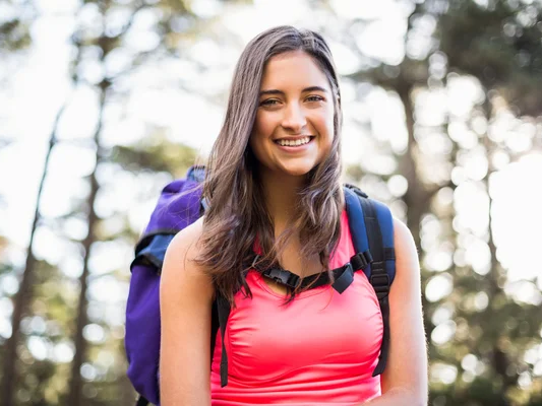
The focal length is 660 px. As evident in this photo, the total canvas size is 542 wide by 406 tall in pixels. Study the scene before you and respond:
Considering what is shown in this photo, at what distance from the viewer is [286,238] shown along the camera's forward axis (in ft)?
7.24

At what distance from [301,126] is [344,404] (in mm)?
876

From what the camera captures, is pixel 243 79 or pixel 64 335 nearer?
pixel 243 79

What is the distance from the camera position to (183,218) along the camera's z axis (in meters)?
2.37

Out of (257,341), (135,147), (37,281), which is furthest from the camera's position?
(37,281)

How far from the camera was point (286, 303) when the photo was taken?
204 centimetres

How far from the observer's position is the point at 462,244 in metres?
14.4

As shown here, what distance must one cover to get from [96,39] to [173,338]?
10.8m

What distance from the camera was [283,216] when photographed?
7.68 feet

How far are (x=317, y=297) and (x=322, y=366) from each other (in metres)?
0.21

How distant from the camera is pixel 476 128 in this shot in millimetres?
13911

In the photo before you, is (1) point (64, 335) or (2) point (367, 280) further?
(1) point (64, 335)

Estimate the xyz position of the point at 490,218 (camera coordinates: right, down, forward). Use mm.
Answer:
(4402, 316, 13373)

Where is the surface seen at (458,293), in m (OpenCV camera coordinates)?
(3.40, 1.65, 12.12)

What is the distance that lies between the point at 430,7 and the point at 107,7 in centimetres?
623

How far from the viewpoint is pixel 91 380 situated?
855 inches

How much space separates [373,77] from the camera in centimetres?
1297

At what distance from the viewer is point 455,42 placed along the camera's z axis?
1287 centimetres

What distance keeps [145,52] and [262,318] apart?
10824mm

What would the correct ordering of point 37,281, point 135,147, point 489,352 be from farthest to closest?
point 37,281
point 135,147
point 489,352

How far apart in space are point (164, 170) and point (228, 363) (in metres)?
13.2

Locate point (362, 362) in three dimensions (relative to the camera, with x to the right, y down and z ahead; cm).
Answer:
(28, 50, 207)

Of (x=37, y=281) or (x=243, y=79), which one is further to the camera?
(x=37, y=281)
